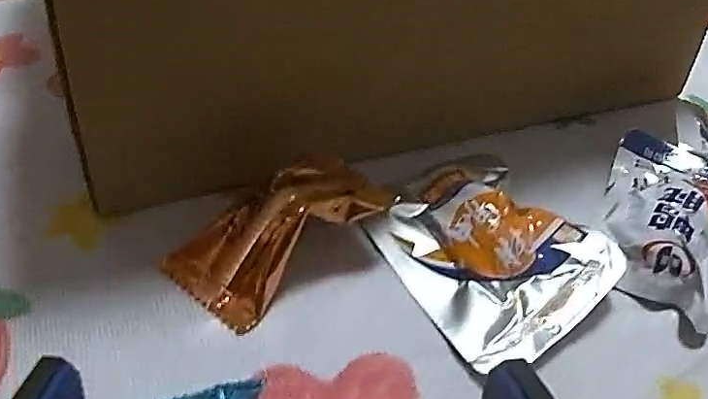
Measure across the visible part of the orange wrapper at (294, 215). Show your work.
Physical size: about 6.3 cm
Edges: (199, 302), (348, 167)
Size in pixels = sqrt((348 - 199)^2 + (302 - 167)^2) = 201 px
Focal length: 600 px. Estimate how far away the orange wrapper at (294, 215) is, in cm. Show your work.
Distance from the camera = focal length * physical size / size in pixels = 600 * 6.3 / 201 = 18.8 cm
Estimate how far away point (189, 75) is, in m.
0.171
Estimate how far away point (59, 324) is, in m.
0.166
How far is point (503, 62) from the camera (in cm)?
21.0
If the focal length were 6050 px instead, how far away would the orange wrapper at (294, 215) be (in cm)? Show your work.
Distance from the camera = focal length * physical size / size in pixels = 6050 * 6.3 / 201 = 189.6 cm
